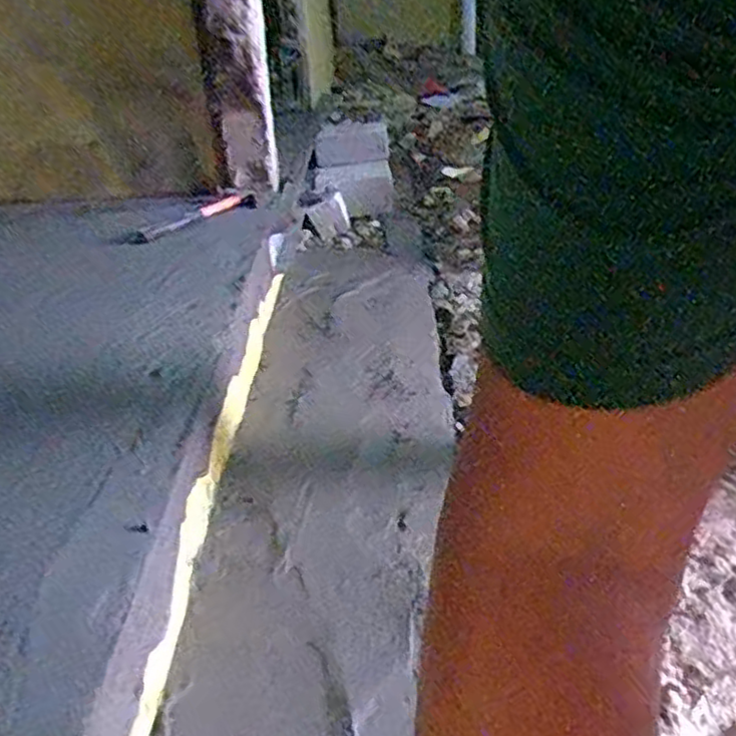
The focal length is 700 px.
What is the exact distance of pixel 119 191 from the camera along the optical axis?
1.144m

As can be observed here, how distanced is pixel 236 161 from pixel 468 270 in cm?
49.5

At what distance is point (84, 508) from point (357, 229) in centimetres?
110.7

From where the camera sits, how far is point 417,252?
1.557 meters

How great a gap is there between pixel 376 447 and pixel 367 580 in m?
0.216

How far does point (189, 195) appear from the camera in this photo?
132.6cm

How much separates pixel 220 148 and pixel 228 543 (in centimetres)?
85.1

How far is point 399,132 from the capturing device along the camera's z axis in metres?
2.337

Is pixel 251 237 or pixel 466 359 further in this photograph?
pixel 251 237

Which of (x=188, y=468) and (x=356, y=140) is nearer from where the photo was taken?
(x=188, y=468)

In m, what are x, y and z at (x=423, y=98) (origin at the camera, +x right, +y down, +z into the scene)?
(0.220, -1.065, 2.753)

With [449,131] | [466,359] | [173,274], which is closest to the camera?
[173,274]

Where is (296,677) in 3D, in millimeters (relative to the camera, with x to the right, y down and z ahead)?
(-60, 260, 585)

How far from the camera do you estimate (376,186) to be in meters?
1.776

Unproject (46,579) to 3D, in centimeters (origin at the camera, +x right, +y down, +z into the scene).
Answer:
(-23.6, 15.5, 51.0)

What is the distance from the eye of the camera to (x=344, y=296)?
1.266m

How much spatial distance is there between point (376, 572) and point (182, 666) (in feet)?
0.655

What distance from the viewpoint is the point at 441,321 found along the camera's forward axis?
1170mm

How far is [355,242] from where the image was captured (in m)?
1.524

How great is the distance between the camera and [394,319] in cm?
119.2

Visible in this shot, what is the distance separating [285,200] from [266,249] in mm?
275

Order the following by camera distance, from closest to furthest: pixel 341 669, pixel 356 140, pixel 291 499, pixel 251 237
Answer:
pixel 341 669 → pixel 291 499 → pixel 251 237 → pixel 356 140

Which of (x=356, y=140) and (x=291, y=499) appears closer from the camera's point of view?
(x=291, y=499)
